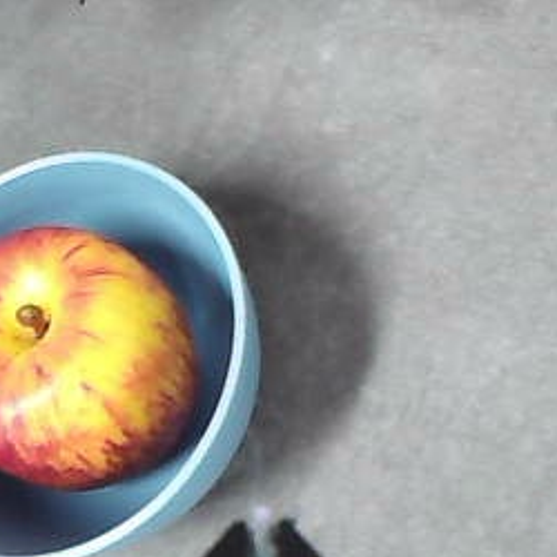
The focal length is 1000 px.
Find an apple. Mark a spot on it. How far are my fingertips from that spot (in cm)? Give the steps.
Where the fingertips would meet: at (263, 544), depth ≈ 13.4 cm
Apple: at (61, 364), depth ≈ 26.8 cm
Forward = object depth − fingertip depth = 26.8 − 13.4 = 13.4 cm
Right of the fingertips ≈ -5.4 cm
Down from the fingertips ≈ -2.2 cm
Straight-line distance = √(forward² + right² + down²) = √(13.4² + (-5.4)² + (-2.2)²) = 14.6 cm
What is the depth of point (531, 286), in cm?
29.8
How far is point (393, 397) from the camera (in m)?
0.302
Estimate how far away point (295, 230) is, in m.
0.331
